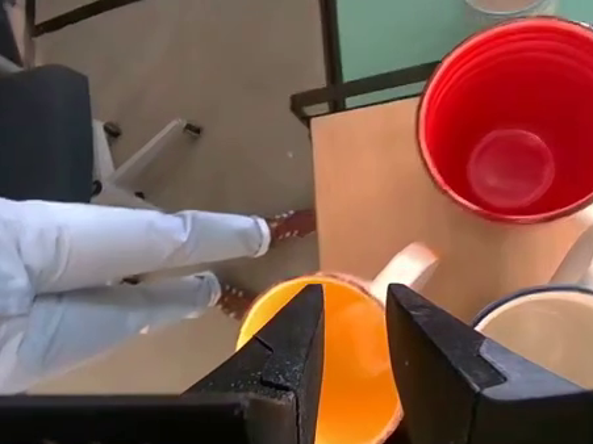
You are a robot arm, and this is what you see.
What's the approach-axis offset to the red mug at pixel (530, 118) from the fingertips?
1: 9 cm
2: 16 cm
2
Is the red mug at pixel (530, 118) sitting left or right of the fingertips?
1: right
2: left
1
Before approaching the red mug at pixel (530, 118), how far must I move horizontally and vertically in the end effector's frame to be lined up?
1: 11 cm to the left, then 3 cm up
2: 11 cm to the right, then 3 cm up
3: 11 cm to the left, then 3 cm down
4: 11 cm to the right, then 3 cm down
2
